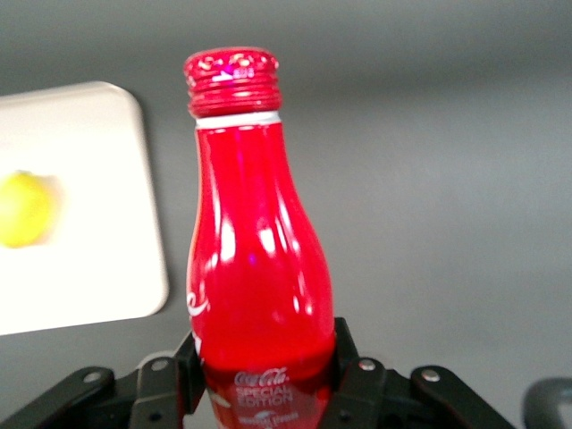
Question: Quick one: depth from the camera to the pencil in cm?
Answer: not found

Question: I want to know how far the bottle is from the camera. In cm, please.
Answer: 10.0 cm

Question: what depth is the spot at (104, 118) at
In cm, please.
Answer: 39.5 cm

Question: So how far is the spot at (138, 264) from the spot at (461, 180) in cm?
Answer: 38.6 cm

